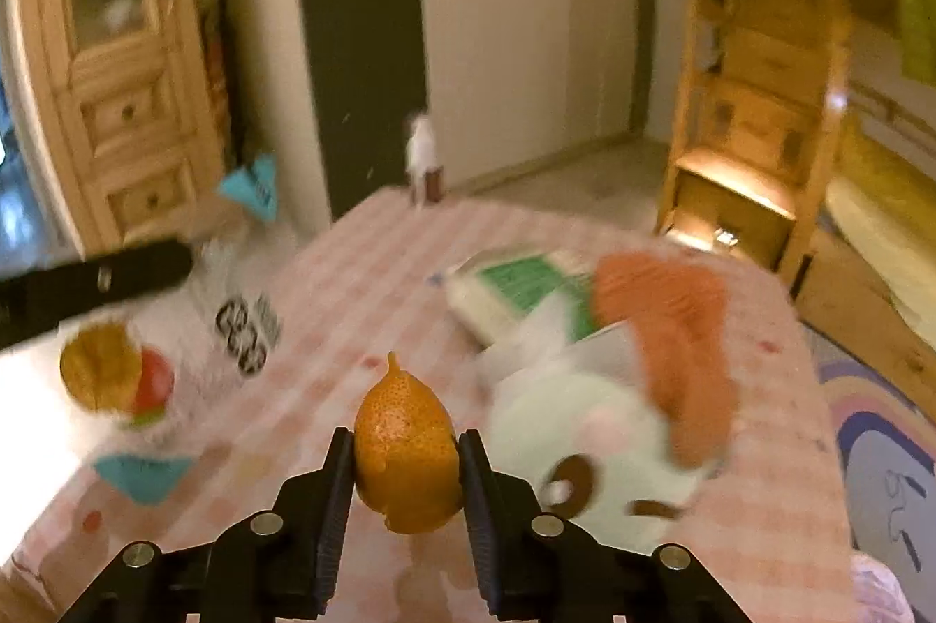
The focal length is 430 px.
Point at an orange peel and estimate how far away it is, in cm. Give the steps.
Position in the image: (406, 456)
Opposite edges: (354, 448), (456, 438)
Apparent span = sqrt((456 - 354)^2 + (448 - 438)^2) = 102 px
True span ≈ 2.7 cm
Depth = focal length * true span / apparent span = 430 * 2.7 / 102 = 11.4 cm
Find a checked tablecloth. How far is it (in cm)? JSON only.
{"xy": [749, 547], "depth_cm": 14.0}
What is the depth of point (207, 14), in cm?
96.0
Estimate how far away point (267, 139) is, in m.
1.189
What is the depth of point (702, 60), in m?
1.587
